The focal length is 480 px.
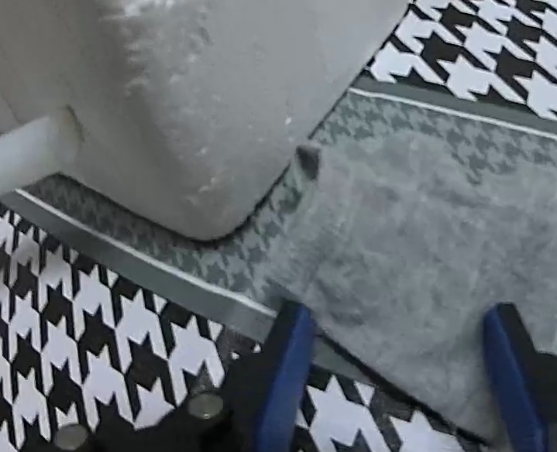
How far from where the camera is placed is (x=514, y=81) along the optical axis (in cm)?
18.0

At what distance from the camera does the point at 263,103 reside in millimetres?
145

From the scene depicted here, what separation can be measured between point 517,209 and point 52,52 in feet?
0.432

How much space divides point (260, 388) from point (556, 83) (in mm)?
176

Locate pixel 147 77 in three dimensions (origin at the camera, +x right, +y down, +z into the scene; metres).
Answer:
(-0.032, -0.033, 0.104)

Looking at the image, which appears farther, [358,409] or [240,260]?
[240,260]

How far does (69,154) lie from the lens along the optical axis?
5.64 inches

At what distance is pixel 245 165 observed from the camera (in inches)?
5.87

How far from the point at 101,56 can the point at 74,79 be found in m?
0.022

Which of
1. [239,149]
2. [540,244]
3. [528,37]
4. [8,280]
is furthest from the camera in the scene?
[528,37]

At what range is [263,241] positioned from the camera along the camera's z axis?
0.157m

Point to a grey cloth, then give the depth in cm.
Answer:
[435, 238], 11.8 cm

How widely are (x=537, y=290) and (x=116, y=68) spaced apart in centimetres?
11.6

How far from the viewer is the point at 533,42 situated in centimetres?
19.5

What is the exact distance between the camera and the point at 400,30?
0.218 meters

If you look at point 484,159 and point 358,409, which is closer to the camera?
point 358,409

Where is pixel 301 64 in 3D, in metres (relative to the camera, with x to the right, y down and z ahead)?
(0.006, -0.054, 0.155)

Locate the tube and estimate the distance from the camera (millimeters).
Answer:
(1, 161), 133 millimeters

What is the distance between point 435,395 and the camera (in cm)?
10.8
